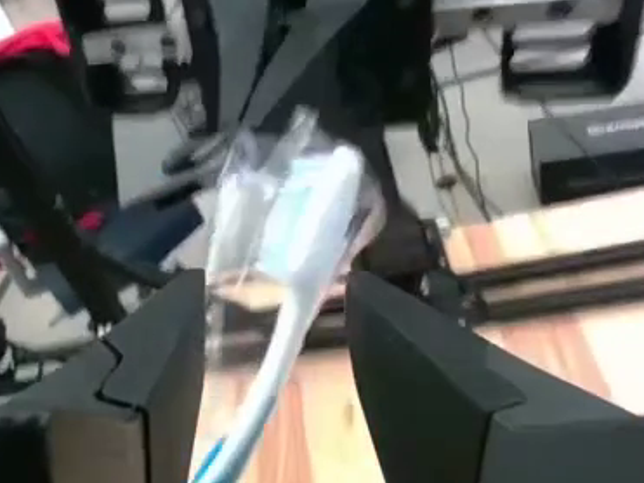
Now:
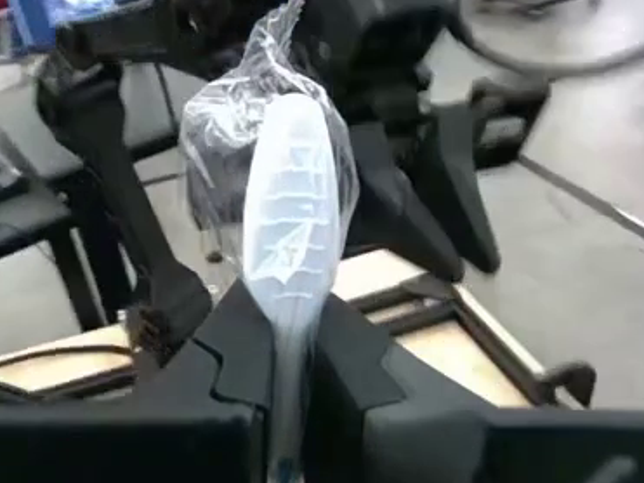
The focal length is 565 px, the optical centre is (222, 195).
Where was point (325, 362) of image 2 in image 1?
on the gripper
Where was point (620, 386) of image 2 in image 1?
out of view
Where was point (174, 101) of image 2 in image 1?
hidden
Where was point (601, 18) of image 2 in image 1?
out of view
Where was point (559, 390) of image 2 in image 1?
out of view
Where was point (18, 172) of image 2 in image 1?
hidden
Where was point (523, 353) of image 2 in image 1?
out of view
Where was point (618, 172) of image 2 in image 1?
out of view
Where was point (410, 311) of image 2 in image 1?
out of view
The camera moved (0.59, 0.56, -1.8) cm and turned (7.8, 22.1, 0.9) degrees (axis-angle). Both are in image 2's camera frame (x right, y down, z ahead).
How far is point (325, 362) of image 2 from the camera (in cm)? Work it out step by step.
Match in image 1: it moves with the camera, so can't triangulate
Depth ≈ 7.1 cm
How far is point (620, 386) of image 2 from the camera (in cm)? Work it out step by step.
Match in image 1: out of view, so can't triangulate
Depth ≈ 160.3 cm
